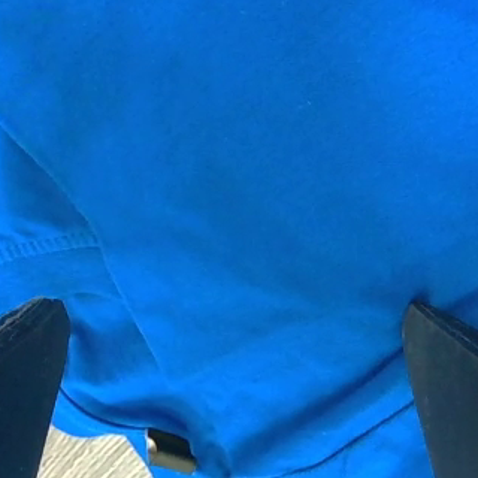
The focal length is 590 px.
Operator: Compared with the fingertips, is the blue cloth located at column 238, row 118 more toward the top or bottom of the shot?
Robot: Top.
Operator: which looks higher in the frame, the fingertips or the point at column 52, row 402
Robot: The fingertips.
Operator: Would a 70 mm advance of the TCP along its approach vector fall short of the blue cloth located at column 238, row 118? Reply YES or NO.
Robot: NO.
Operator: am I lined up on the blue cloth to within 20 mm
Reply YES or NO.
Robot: NO.
